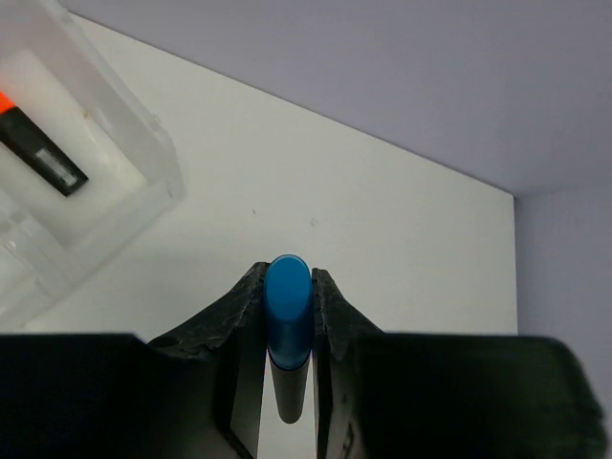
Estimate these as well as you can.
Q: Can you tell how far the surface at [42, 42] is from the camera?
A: 28.5 cm
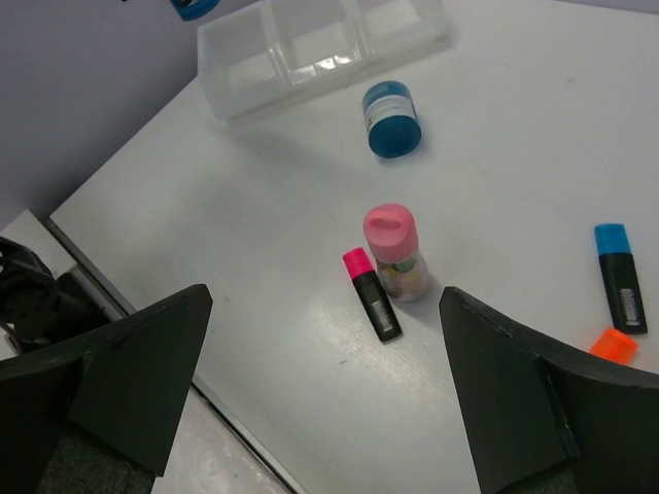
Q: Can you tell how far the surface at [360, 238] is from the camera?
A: 46.8 cm
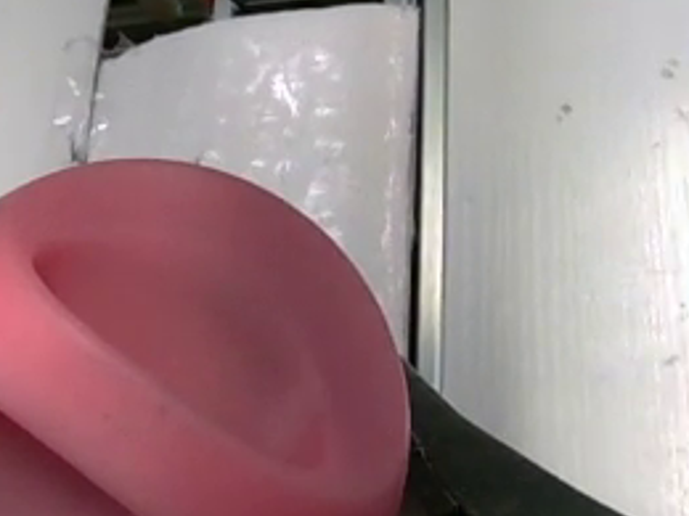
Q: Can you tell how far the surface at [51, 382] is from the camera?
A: 6.7 cm
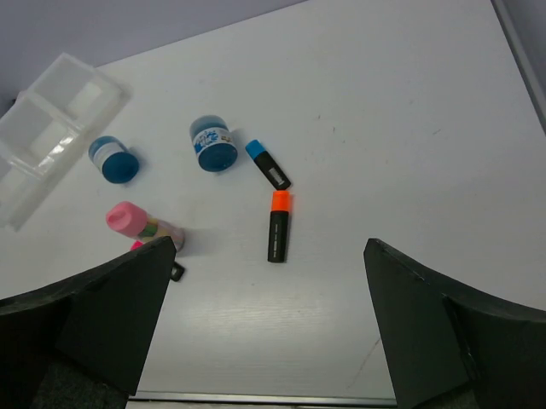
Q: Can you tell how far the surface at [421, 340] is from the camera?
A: 8.9 cm
